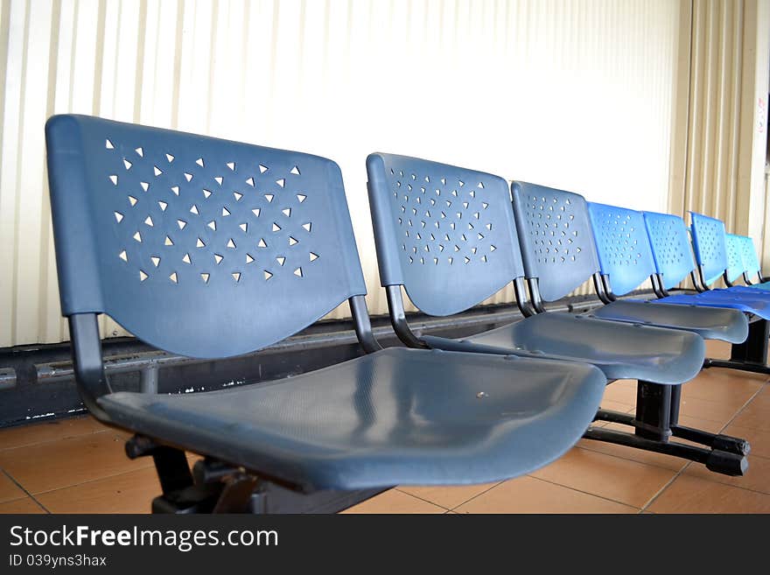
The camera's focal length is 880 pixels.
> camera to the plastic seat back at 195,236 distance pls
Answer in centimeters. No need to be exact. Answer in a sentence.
The estimated depth of the plastic seat back at 195,236 from the camera is 121 centimeters.
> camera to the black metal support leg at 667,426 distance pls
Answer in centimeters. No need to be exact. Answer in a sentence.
The estimated depth of the black metal support leg at 667,426 from the camera is 189 centimeters.
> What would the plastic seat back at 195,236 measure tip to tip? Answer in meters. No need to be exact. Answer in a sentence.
Tip to tip, the plastic seat back at 195,236 measures about 0.44 meters.
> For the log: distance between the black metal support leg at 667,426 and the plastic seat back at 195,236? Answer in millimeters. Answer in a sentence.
The vector from the black metal support leg at 667,426 to the plastic seat back at 195,236 has a length of 1165 millimeters.
